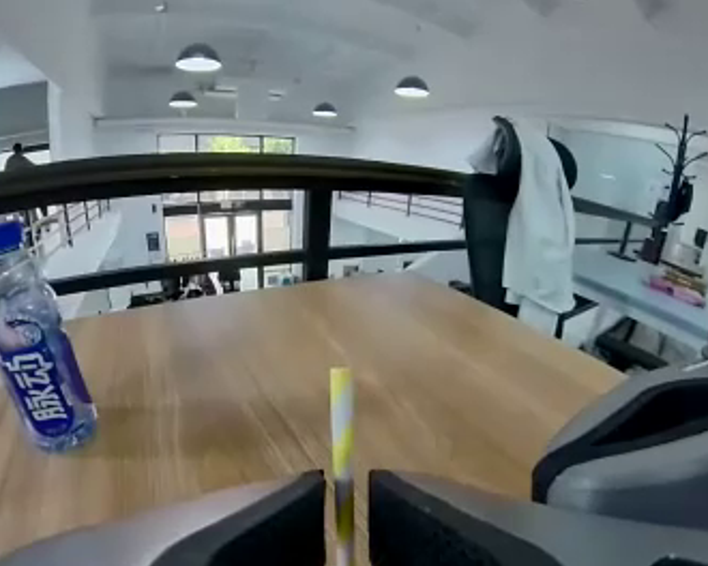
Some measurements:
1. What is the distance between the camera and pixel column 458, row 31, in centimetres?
~446.2cm
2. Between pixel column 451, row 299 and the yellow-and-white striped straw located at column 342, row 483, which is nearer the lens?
the yellow-and-white striped straw located at column 342, row 483
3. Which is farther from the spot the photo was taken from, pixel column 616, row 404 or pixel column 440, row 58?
pixel column 440, row 58
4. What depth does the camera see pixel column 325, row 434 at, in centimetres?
~30.4cm
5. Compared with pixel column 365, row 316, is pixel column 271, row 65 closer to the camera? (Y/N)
N
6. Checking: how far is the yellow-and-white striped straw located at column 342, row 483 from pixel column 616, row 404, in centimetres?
~12.1cm
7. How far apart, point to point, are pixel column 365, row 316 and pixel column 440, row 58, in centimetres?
~664.3cm
